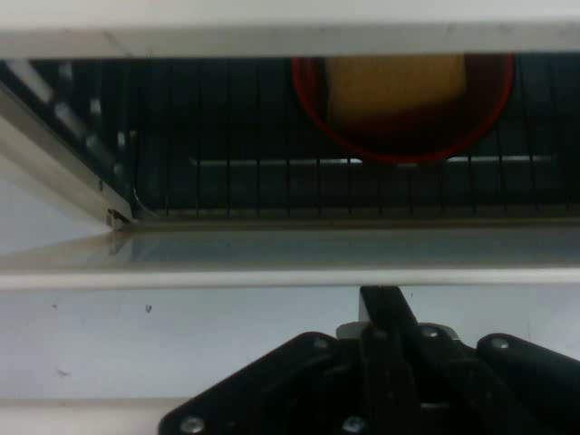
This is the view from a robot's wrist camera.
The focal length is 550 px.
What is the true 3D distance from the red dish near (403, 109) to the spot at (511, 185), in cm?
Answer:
It comes to 10.4cm.
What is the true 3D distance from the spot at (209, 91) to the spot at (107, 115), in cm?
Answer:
It comes to 10.7cm.
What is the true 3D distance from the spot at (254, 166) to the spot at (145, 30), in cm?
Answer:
It comes to 27.2cm.
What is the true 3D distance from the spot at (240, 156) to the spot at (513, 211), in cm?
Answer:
It comes to 21.2cm.
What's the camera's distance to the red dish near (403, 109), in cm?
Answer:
It's about 39.3cm away.
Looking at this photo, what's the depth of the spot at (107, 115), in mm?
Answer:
I'd say 353mm.
